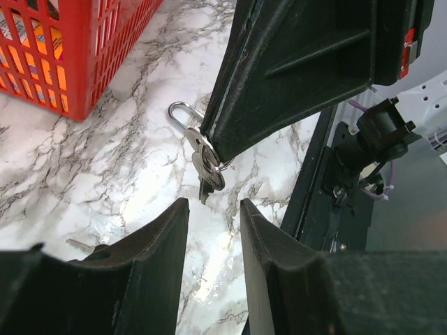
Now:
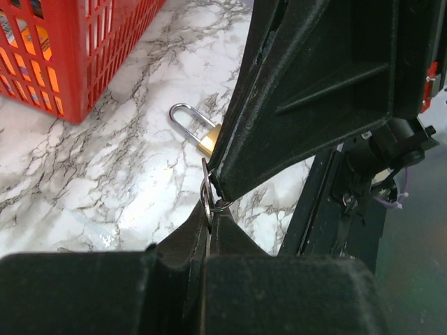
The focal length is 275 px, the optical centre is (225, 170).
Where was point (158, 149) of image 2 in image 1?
[158, 145]
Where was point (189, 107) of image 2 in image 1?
[187, 105]
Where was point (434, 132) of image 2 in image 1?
[413, 127]
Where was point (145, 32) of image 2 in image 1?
[143, 33]
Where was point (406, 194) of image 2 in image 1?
[391, 186]
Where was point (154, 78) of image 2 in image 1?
[152, 77]
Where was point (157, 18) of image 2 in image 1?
[153, 19]
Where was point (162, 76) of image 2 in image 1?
[160, 75]
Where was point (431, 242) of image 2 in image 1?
[415, 231]
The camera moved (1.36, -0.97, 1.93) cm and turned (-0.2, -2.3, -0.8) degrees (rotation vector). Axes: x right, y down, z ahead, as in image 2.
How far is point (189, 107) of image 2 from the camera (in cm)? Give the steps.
Same point in image 1: (187, 105)
Lens distortion: small
Corrected for the turn = (187, 105) rotated by (0.2, 2.3, 0.8) degrees = (199, 104)
Shift in x = 199 - 189 = 10 px
Pixels from centre = 199 - 225 = -26 px
Depth = (focal length * move right - pixels from centre * move ahead) / shift = (275 * 1.36 - (-26) * 1.93) / 10 = (374 - (-50.18)) / 10 = 424.18 / 10 = 42.4 cm
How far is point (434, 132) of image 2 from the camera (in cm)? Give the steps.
Same point in image 1: (413, 127)
Lens distortion: small
Corrected for the turn = (413, 127) rotated by (0.2, 2.3, 0.8) degrees = (430, 128)
Shift in x = 430 - 434 = -4 px, too small to triangulate
Depth ≈ 37.6 cm
